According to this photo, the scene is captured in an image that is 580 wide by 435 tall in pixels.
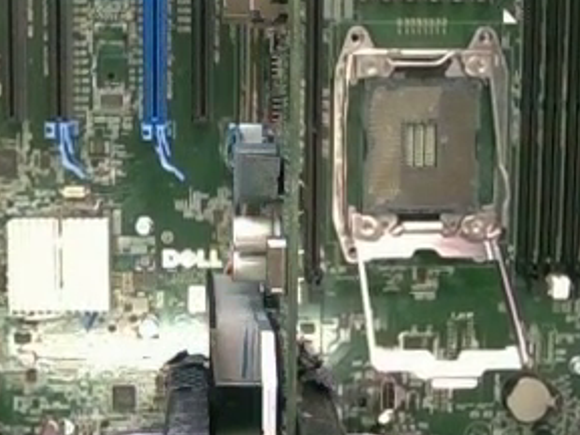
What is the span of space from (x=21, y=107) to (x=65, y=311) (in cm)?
9.1

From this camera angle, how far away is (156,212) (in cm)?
34.6

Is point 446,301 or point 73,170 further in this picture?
point 446,301

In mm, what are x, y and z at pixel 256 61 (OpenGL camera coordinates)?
(-15, 68, -339)

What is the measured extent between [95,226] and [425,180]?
14.5 cm

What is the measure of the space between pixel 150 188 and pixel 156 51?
6.0 centimetres

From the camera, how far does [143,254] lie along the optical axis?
1.143 ft

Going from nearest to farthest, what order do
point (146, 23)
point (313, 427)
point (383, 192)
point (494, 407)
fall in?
1. point (313, 427)
2. point (146, 23)
3. point (383, 192)
4. point (494, 407)

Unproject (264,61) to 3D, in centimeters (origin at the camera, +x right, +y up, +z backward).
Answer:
(-1.1, 6.8, -33.9)

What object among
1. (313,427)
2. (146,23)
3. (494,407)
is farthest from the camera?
(494,407)

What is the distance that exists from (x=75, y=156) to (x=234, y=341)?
21.5 cm

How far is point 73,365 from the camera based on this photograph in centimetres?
35.3

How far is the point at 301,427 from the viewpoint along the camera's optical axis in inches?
5.04

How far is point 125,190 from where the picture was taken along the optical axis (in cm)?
34.3

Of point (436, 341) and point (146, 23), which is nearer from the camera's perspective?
point (146, 23)

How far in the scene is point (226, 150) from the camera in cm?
34.6

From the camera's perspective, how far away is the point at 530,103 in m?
0.355

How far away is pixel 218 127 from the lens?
342 mm

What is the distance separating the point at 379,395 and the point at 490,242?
8.4 cm

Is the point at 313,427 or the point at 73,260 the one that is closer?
the point at 313,427

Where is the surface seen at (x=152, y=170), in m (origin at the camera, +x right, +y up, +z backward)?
(-0.061, 0.021, -0.343)

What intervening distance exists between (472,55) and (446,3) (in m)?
0.025

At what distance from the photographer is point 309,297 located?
1.177 feet
